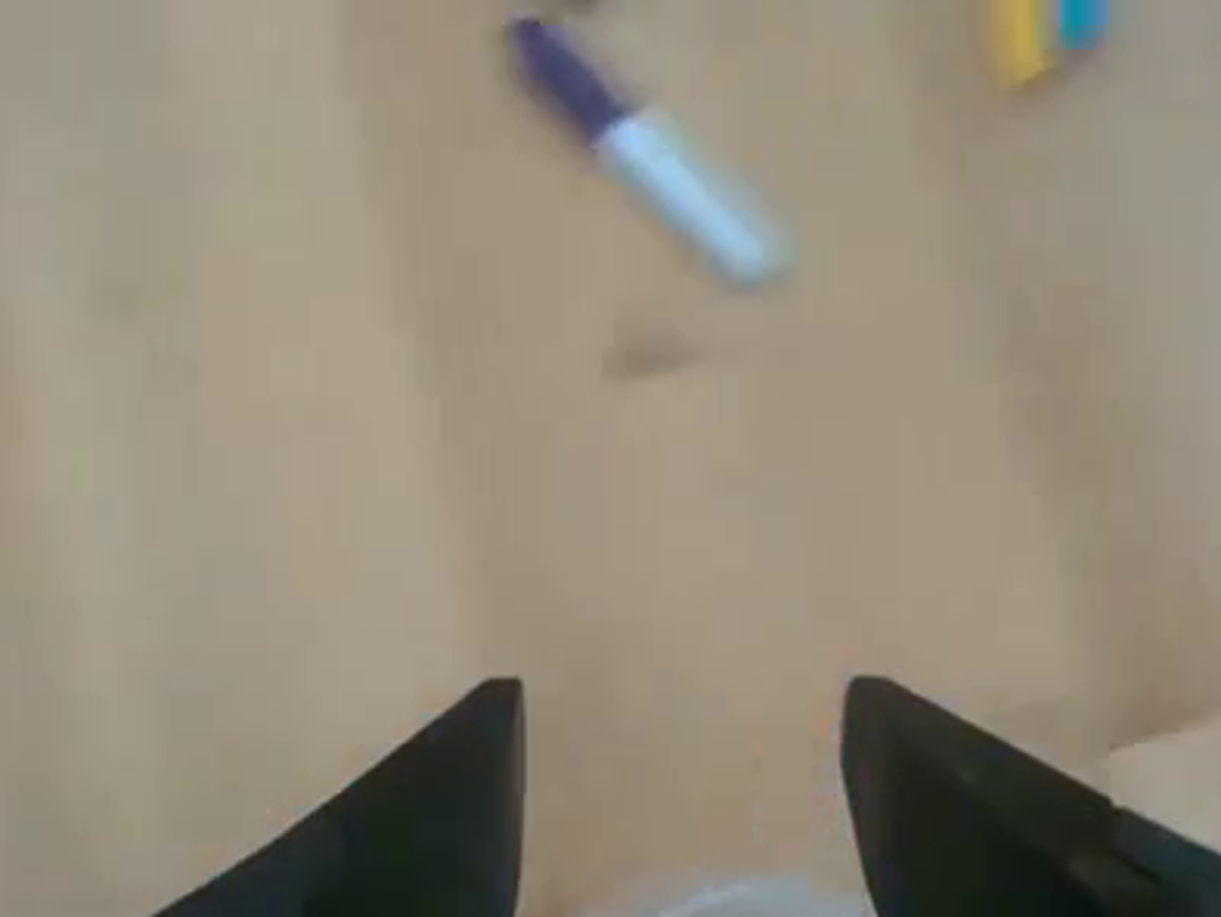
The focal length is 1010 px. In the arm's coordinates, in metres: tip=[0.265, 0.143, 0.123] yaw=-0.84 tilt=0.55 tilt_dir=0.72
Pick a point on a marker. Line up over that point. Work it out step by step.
Marker: at (708, 206)
Where the gripper would land: (657, 739)
Gap right in the picture ≈ 0.012 m
Gap up in the picture ≈ 0.127 m
Picture right, in the arm's axes = (cos(yaw), sin(yaw)) = (cos(-0.84), sin(-0.84)) = (0.667, -0.745)
Picture up, in the arm's axes = (-sin(yaw), cos(yaw)) = (0.745, 0.667)
Move = gap right × picture right + gap up × picture up = 0.012 × (0.667, -0.745) + 0.127 × (0.745, 0.667) = (0.103, 0.076) m
New position = tip + move = (0.265, 0.143) + (0.103, 0.076) = (0.368, 0.219) m
Distance to move = √(0.103² + 0.076²) = 0.128 m
Already lined up (within 0.02 m)? 0.128 ≥ 0.02, so no
